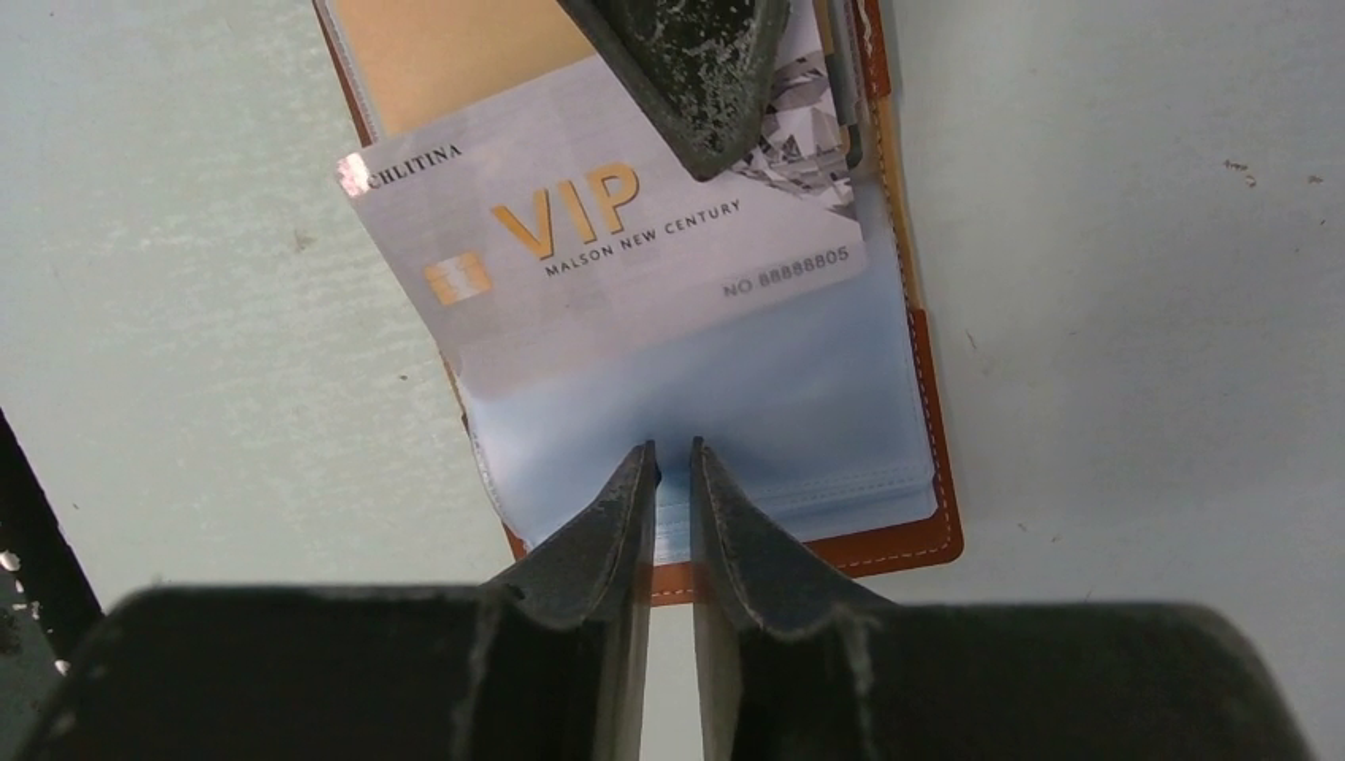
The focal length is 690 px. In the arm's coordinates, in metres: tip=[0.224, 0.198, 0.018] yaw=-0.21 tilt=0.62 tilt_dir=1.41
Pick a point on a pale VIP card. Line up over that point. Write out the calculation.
Pale VIP card: pixel (567, 252)
Spot straight below the gripper: (672, 441)
Offset right in the image ~ -0.021 m
Offset up in the image ~ 0.045 m
Image right, in the arm's axes = (cos(yaw), sin(yaw)) = (cos(-0.21), sin(-0.21)) = (0.978, -0.208)
Image up, in the arm's axes = (-sin(yaw), cos(yaw)) = (0.208, 0.978)
Move = offset right * image right + offset up * image up = -0.021 * (0.978, -0.208) + 0.045 * (0.208, 0.978) = (-0.011, 0.048) m
New position = tip + move = (0.224, 0.198) + (-0.011, 0.048) = (0.213, 0.246) m
Length of the move = sqrt((-0.011)**2 + 0.048**2) = 0.049 m
Lined up to begin with (within 0.02 m)? 0.049 >= 0.02, so no
